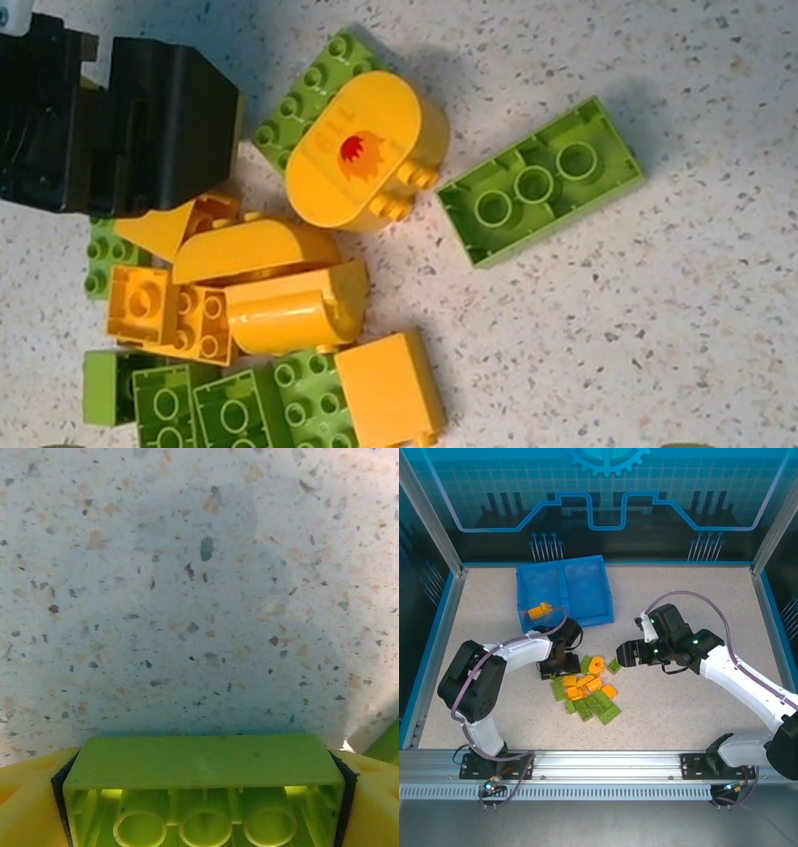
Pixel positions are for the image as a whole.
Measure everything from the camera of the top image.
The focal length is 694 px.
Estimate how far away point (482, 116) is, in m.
0.267
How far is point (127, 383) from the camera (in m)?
0.303
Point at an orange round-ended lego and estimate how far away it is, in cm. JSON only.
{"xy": [363, 155], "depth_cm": 25.2}
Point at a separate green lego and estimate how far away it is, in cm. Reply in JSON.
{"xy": [539, 180], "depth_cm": 23.9}
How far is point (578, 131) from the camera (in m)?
0.234
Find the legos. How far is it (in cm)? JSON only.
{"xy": [308, 302], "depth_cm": 25.5}
